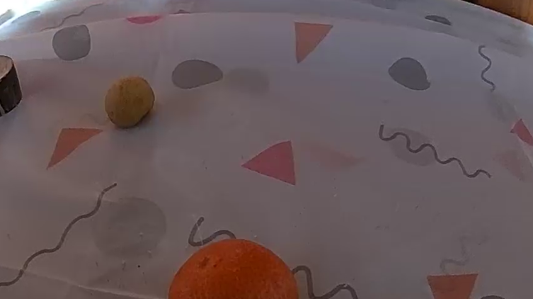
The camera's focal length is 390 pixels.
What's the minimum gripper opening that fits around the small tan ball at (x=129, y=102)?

Around 2.7 centimetres

